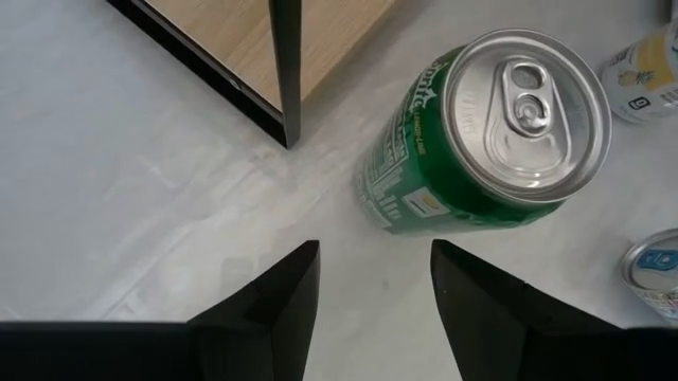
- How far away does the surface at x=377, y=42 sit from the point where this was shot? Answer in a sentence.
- The z-distance from the camera to the surface at x=377, y=42 is 9.0 in.
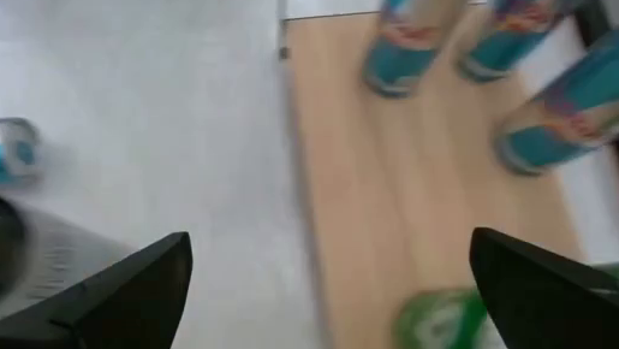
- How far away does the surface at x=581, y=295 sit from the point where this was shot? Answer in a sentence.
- The z-distance from the camera to the surface at x=581, y=295 is 2.7 in.
